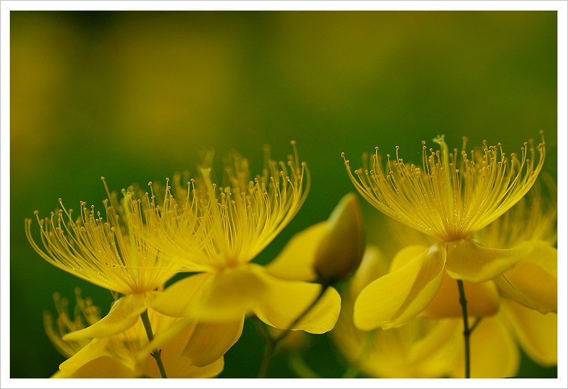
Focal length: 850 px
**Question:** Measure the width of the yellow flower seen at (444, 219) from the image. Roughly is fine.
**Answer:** About 51 millimeters

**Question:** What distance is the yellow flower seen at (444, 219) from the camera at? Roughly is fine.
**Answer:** About 170 millimeters

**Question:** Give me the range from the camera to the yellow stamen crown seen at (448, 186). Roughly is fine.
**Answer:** About 170 millimeters

